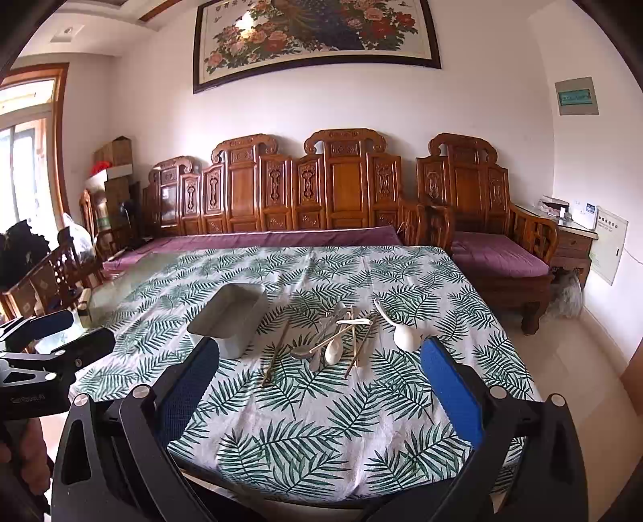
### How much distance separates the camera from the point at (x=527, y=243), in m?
I'd estimate 1.082 m.

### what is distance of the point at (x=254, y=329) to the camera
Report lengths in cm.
Around 50.9 cm.

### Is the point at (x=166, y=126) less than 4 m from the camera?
yes

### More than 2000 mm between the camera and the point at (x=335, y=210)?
no

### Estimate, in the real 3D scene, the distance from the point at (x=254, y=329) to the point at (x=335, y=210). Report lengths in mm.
Close to 1166 mm.

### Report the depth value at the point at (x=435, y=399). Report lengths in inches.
Depth: 12.7 in.

